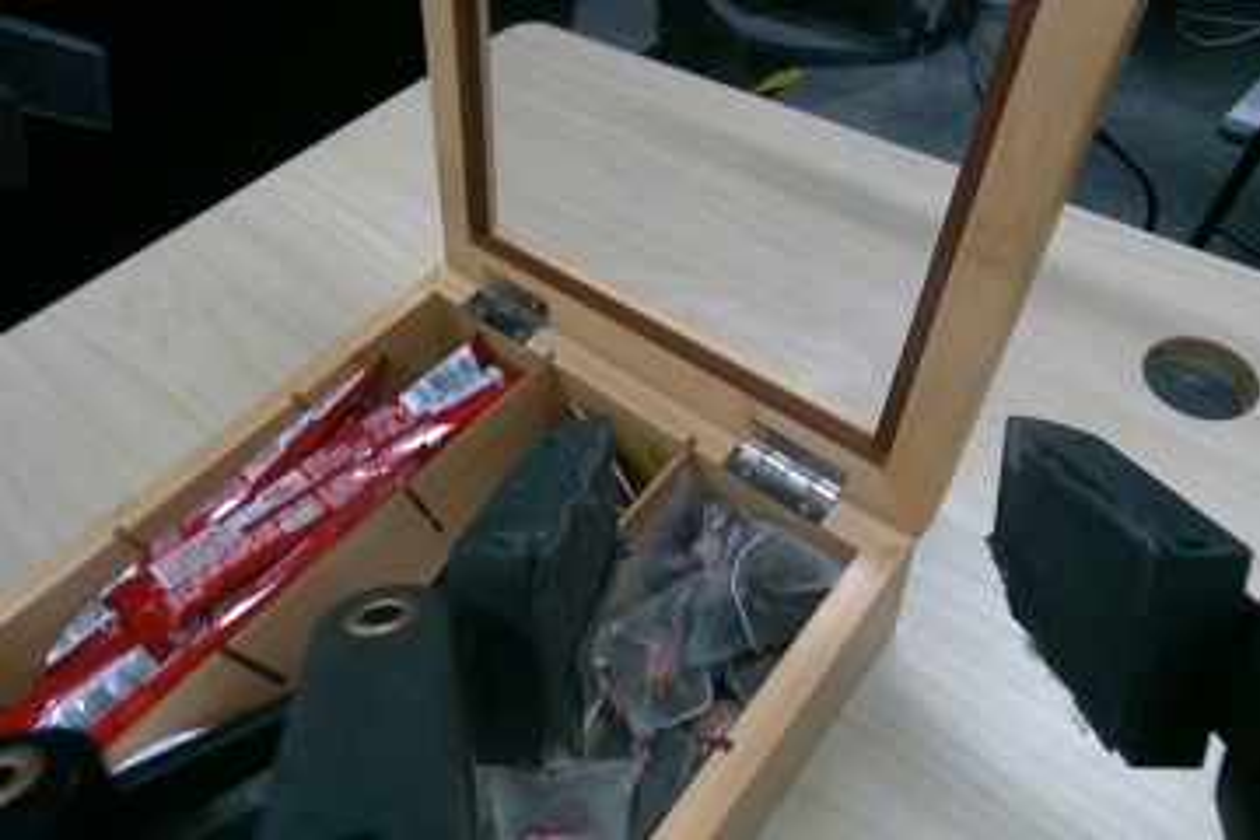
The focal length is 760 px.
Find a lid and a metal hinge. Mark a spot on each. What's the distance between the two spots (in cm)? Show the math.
Lid: at (750, 204), depth: about 23.1 cm
Metal hinge: at (771, 463), depth: about 25.1 cm
Offset in the image plane: about 8.0 cm
Depth offset = 25.1 - 23.1 = 2.0 cm
Total distance = sqrt(offset in the image plane^2 + depth offset^2) = sqrt(8.0^2 + 2.0^2) = 8.2 cm
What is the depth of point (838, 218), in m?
0.218
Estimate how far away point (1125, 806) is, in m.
0.249
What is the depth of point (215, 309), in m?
0.428
